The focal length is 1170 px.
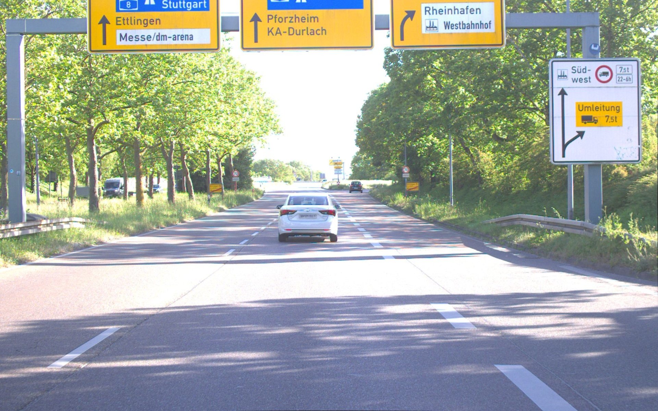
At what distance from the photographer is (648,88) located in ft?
101

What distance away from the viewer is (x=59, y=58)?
127 ft

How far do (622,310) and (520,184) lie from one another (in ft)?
143

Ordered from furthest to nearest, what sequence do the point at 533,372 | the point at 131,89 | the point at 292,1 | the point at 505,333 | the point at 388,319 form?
the point at 131,89 → the point at 292,1 → the point at 388,319 → the point at 505,333 → the point at 533,372

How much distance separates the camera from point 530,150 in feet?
172

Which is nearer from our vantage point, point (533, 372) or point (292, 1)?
point (533, 372)

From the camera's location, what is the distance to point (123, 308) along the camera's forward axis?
1542 centimetres

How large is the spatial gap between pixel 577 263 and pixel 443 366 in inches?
610

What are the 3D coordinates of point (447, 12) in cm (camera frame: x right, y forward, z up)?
(316, 3062, 488)

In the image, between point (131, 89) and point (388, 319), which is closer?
point (388, 319)

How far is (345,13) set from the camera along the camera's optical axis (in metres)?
30.6

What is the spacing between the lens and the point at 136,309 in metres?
15.3

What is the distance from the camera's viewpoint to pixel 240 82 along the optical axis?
213ft

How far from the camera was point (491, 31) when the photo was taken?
30.6 m

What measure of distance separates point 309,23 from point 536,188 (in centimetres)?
2628

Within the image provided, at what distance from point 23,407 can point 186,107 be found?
2100 inches

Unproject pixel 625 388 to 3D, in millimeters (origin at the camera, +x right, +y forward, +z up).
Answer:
(2402, 9442, -1498)

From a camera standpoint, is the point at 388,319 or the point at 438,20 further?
the point at 438,20

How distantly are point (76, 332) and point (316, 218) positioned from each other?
21151 millimetres

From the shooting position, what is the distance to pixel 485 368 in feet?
34.0

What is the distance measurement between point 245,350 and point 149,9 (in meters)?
20.5

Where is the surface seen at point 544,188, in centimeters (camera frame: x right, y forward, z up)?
(972, 5252, 58)

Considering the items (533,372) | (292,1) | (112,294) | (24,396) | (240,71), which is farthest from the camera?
(240,71)
